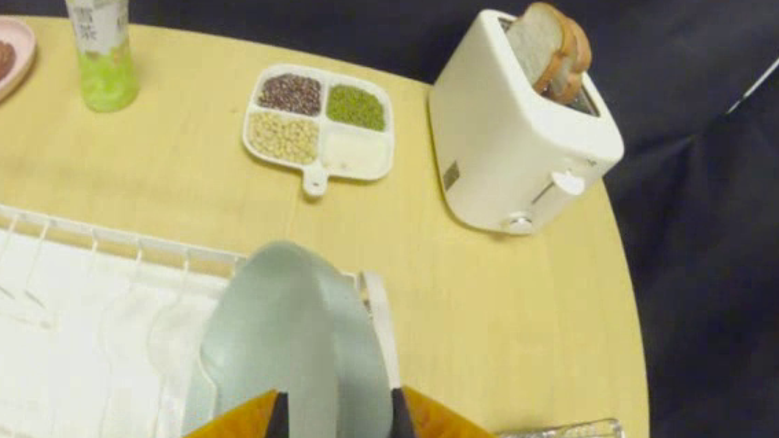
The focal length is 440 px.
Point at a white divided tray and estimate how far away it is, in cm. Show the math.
Location: (320, 121)
Edges: (245, 116), (393, 149)
Size in pixels = sqrt((393 - 245)^2 + (149 - 116)^2) = 152 px
True size ≈ 17.1 cm
Depth = focal length * true size / size in pixels = 440 * 17.1 / 152 = 49.5 cm
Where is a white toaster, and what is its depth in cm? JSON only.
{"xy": [515, 129], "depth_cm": 36.0}
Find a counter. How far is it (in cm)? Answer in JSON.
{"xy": [169, 170], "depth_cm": 41.2}
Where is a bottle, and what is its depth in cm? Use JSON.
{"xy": [98, 24], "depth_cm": 32.2}
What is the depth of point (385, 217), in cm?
46.0
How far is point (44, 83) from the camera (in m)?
0.42
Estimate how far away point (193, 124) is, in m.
0.45
